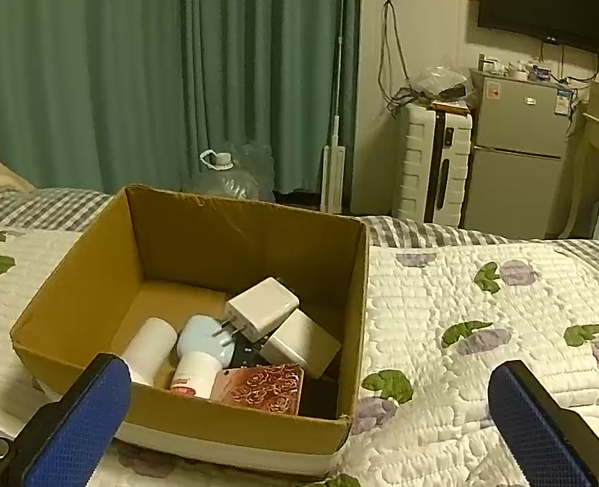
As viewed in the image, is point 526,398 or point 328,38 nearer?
point 526,398

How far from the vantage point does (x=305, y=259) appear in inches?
15.12

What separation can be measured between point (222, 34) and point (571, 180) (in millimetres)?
1926

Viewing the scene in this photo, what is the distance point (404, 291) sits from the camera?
0.426m

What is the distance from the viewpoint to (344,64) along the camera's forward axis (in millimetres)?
1991

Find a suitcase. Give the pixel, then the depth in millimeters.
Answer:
[433, 162], 1645 millimeters

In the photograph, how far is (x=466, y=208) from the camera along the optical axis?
1728mm

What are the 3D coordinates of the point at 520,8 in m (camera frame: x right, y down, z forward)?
(1.002, -1.070, 1.558)

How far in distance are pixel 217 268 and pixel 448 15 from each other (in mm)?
1878

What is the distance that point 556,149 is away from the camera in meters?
1.537

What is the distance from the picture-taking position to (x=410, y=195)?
68.06 inches

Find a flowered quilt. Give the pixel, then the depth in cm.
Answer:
[450,462], 25.1 cm

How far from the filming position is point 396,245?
1.615 feet

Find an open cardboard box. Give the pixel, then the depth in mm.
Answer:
(67, 295), 290 mm

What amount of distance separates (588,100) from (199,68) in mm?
2000

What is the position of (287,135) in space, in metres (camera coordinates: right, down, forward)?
(-0.063, -0.558, 2.189)

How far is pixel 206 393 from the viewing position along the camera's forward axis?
11.88 inches

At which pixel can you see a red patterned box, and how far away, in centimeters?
(263,386), 29.4 centimeters

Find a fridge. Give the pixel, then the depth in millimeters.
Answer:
(517, 155), 1579 millimeters

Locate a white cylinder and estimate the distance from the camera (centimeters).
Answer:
[148,347], 32.5 centimeters

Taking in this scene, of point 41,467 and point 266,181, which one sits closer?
point 41,467

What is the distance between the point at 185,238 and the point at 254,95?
1914 millimetres

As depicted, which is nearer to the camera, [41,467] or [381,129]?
[41,467]
